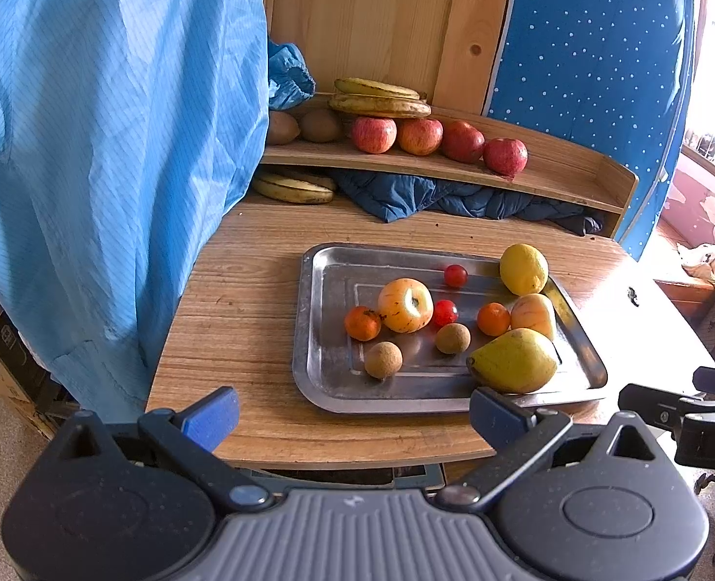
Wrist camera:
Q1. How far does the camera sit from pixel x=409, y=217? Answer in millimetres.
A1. Close to 486mm.

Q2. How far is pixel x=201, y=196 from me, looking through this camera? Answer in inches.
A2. Roughly 12.3in.

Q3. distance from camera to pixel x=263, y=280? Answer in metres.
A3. 0.341m or so.

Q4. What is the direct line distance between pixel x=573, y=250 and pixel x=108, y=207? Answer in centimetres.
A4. Estimated: 60.0cm.

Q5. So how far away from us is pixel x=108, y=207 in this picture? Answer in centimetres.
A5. About 22.6cm.

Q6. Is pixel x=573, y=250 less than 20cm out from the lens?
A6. no

